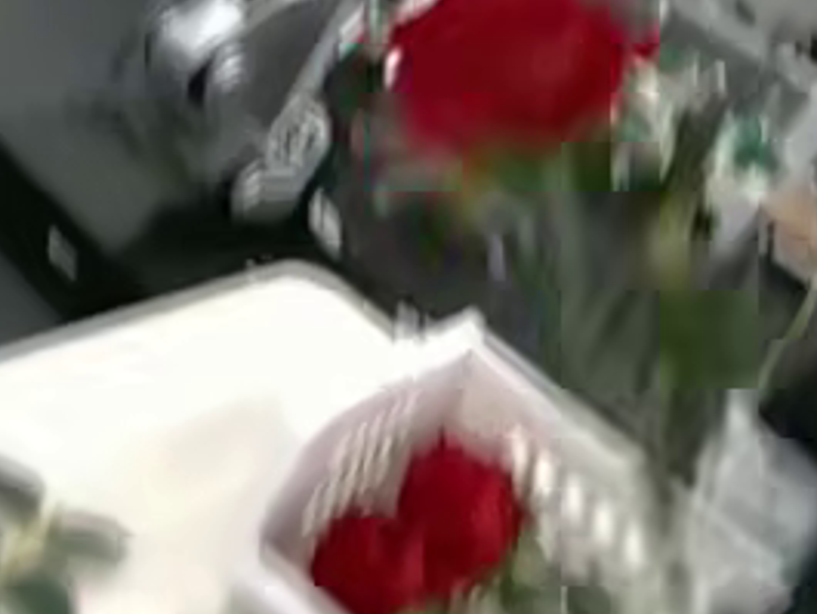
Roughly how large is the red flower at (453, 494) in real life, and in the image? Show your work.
Real span ≈ 8.7 cm
Edge pixels: (436, 443), (481, 578)
Span in the image = √((481 − 436)² + (578 − 443)²) = 142 px
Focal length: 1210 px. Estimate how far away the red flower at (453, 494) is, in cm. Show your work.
Depth = focal length × real span / span in the image = 1210 × 8.7 / 142 = 74.1 cm
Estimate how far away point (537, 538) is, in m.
0.833
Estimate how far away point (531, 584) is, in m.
0.782
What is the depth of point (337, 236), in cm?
284.9
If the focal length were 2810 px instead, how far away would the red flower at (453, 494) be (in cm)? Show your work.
Depth = focal length × real span / span in the image = 2810 × 8.7 / 142 = 172.2 cm
